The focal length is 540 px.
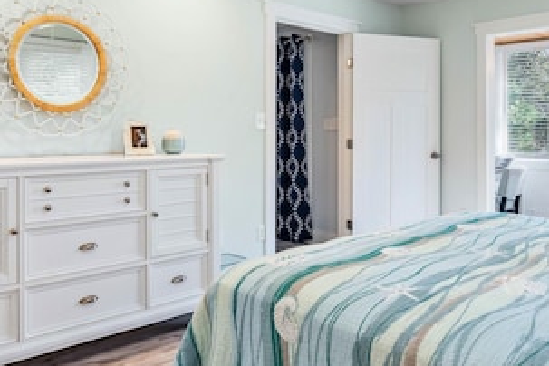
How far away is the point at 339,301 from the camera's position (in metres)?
1.53

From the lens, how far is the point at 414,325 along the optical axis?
1369 mm

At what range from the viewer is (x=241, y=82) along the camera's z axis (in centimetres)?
381

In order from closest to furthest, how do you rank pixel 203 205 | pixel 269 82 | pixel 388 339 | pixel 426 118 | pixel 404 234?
1. pixel 388 339
2. pixel 404 234
3. pixel 203 205
4. pixel 269 82
5. pixel 426 118

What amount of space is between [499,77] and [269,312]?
567 centimetres

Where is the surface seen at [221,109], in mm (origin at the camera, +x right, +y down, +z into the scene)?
(-356, -517, 3724)

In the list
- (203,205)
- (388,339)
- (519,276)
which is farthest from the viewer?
(203,205)

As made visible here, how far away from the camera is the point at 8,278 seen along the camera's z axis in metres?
2.49

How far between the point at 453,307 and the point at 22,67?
246 centimetres

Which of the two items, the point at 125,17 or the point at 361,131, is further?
the point at 361,131

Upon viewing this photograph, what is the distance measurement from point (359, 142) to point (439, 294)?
3028 mm

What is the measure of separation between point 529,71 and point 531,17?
2165mm

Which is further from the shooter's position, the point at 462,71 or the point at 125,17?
the point at 462,71

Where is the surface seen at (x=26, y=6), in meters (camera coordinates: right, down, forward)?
(-1.31, -0.94, 2.86)

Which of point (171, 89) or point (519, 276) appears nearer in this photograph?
point (519, 276)

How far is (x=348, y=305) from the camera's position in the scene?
1512 mm

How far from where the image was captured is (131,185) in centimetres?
284

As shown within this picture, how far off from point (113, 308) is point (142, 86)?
1311 millimetres

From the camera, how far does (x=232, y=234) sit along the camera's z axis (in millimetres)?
3831

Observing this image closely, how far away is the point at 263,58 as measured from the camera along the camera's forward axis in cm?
391

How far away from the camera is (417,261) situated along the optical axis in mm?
1866

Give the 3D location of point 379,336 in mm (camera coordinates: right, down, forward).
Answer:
(266, 377, 1374)

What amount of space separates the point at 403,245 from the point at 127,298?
1.51 m
